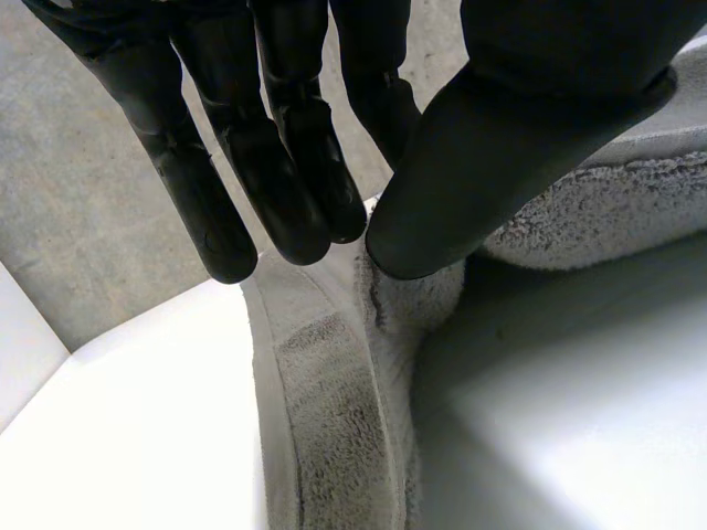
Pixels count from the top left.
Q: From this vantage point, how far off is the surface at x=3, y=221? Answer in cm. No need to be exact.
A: Approximately 59 cm.
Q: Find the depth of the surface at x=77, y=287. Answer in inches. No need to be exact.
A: I'd say 25 in.
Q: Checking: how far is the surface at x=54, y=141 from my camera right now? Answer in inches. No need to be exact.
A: 23 in.
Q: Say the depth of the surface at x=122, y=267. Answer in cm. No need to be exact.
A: I'd say 65 cm.
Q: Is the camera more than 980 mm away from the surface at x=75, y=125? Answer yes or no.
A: no
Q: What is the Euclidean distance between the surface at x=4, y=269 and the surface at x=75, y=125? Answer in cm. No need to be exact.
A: ~22 cm
